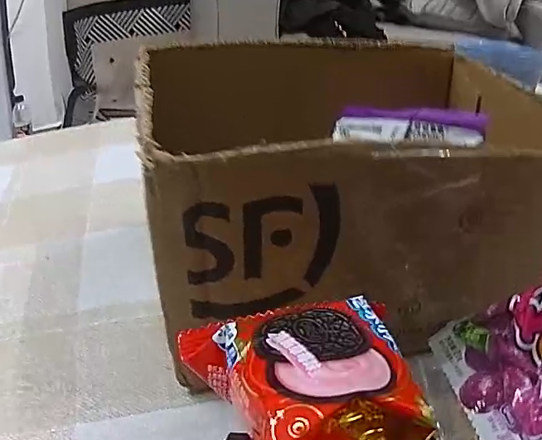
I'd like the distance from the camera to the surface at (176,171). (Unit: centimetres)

13.6 centimetres

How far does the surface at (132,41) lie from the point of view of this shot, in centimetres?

205.0 centimetres

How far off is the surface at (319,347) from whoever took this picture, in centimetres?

10.2 centimetres

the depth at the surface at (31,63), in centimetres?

149.6 centimetres

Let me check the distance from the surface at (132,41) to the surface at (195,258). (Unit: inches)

84.0 inches

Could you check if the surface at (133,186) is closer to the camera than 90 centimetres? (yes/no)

Yes

